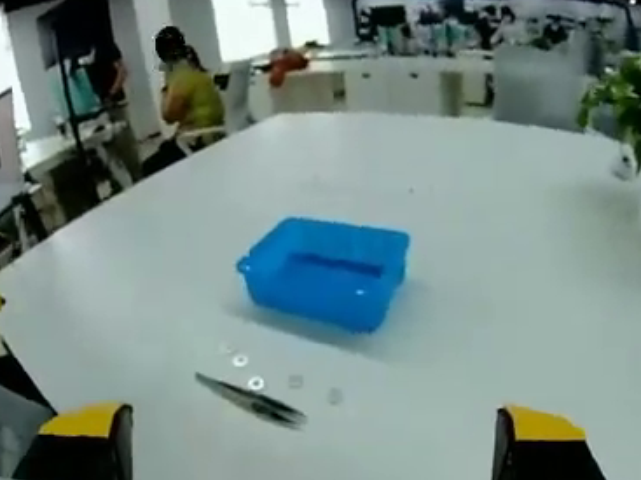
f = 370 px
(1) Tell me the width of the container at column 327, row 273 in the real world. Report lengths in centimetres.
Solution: The physical width of the container at column 327, row 273 comes out to 17.0 centimetres.
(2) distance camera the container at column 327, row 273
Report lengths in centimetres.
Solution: Measured from the camera, the container at column 327, row 273 is 39.0 centimetres away.
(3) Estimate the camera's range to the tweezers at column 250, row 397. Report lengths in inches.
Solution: From the lens, the tweezers at column 250, row 397 is about 11.6 inches away.
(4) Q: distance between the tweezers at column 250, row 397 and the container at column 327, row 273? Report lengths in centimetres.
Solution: Between the tweezers at column 250, row 397 and the container at column 327, row 273, the distance is 15.4 centimetres.
